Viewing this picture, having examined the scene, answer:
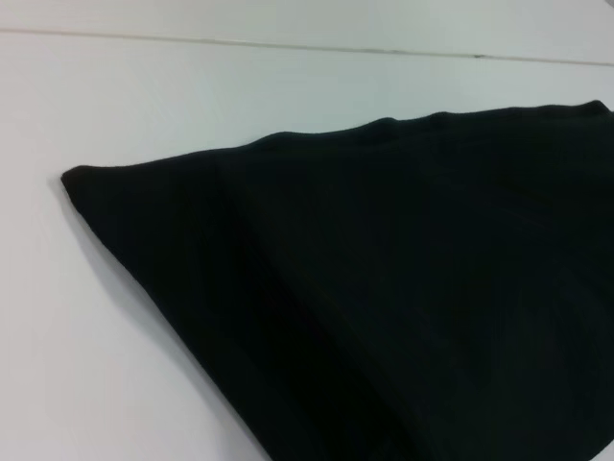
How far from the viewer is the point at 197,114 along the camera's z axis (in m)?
0.33

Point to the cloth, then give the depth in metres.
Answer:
(403, 289), 0.295 metres

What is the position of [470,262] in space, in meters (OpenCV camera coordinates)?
(0.097, 0.016, 0.335)

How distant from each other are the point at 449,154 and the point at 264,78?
0.450 ft

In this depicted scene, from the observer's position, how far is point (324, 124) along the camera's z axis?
1.240 ft

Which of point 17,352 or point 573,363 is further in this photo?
point 573,363

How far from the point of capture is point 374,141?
0.38 metres

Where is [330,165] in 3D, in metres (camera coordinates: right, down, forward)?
(0.017, -0.040, 0.336)

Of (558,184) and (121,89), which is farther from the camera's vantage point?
(558,184)

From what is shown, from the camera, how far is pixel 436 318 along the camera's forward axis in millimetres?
292

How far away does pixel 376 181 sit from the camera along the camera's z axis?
348mm

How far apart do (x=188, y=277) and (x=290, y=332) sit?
0.05 m

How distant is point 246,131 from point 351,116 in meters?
0.09

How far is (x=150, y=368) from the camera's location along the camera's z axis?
0.736ft

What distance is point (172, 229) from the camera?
0.27 meters

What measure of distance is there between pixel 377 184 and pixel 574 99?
1.129 feet

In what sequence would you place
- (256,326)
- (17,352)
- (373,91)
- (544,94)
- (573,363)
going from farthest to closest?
(544,94), (373,91), (573,363), (256,326), (17,352)

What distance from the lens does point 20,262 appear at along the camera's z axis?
23.2cm
